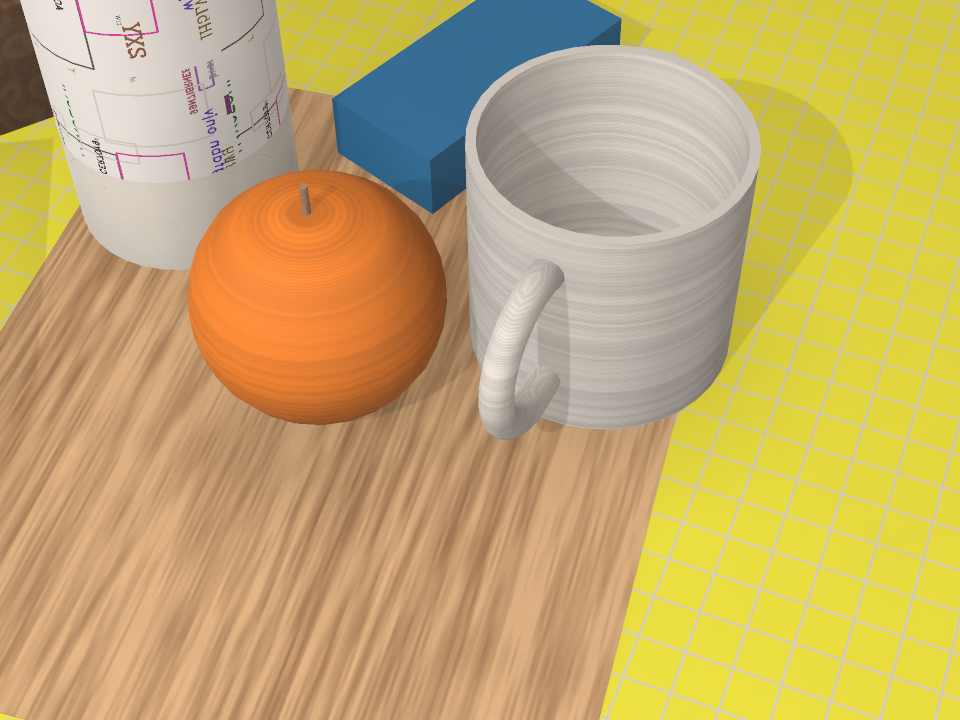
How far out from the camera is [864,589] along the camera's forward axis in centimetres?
44.0

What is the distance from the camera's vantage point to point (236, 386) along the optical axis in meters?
0.450

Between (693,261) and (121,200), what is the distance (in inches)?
7.48

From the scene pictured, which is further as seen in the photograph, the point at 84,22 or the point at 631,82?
the point at 631,82

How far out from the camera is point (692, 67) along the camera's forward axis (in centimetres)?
46.2

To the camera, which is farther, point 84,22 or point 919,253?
point 919,253

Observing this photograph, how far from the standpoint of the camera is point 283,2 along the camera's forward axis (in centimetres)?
61.6

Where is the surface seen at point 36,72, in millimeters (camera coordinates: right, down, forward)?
(-158, -102, 557)

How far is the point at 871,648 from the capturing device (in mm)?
428

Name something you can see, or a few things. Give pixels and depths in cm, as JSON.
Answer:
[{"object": "mug", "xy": [604, 294], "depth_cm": 43.1}]

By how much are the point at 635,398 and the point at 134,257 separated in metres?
0.177

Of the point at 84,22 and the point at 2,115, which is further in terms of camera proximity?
the point at 2,115

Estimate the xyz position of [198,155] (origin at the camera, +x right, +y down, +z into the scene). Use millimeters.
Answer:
(-88, -64, 487)

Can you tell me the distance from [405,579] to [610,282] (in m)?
0.102

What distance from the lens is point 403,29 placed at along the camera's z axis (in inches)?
23.77

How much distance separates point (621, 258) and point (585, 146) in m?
0.086

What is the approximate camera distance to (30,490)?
466mm

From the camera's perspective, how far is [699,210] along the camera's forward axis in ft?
1.625
